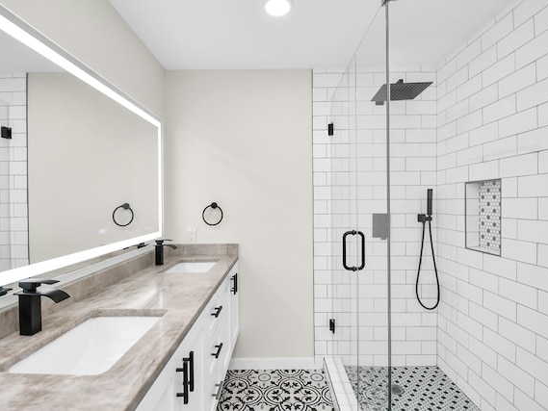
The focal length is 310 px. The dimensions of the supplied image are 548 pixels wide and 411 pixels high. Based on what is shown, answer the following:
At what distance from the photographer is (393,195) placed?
1306 mm

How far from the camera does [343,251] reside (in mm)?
2031

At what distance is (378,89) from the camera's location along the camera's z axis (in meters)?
1.41

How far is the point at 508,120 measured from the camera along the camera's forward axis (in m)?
1.15

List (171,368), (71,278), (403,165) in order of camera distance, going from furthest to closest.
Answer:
(71,278) → (403,165) → (171,368)

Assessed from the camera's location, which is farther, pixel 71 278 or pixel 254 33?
pixel 254 33

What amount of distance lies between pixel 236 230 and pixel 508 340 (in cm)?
200

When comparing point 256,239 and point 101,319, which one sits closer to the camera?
point 101,319

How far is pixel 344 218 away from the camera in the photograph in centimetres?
213

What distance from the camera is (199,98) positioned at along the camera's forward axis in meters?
2.76

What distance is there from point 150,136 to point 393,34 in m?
1.90

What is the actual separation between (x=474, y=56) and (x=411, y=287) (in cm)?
93

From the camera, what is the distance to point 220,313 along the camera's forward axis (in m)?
2.00

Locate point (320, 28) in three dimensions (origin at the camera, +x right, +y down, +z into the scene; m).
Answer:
(0.32, -1.21, 2.14)

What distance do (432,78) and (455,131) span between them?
0.23 meters

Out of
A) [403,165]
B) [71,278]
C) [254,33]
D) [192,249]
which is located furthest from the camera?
[192,249]

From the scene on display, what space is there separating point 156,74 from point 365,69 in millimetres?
1775

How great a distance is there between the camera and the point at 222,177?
275cm

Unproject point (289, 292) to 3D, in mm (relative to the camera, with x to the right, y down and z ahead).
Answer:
(135, 759, 2746)

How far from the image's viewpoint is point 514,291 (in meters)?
1.17

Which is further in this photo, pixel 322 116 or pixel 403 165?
pixel 322 116

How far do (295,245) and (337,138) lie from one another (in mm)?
992

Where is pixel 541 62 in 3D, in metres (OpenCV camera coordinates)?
(0.87, -0.47, 1.01)
